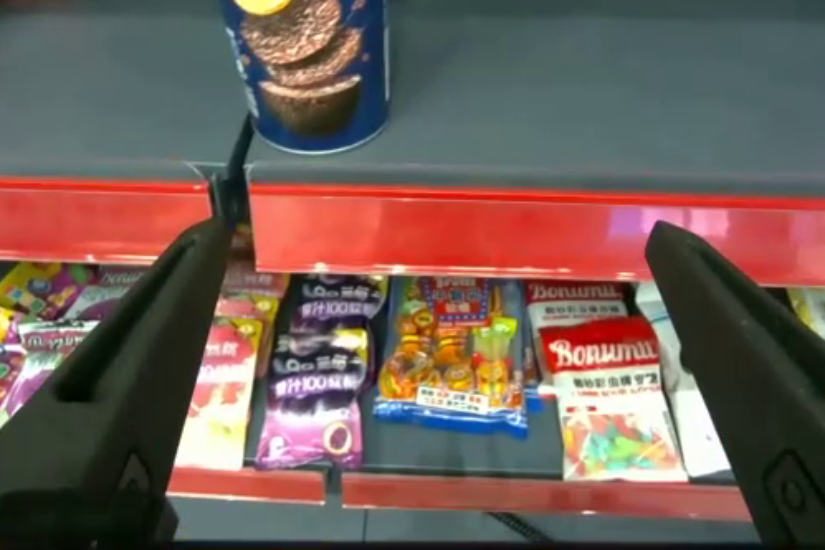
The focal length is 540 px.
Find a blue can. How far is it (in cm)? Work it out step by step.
Pixel: (313, 38)
Opposite edges: (237, 54), (387, 54)
Span in pixels = 387 - 237 = 150 px
Physical span ≈ 6.1 cm
Distance = focal length × physical span / span in pixels = 540 × 6.1 / 150 = 22.0 cm
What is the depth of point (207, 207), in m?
0.242
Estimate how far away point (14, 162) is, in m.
0.247
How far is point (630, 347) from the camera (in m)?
0.583
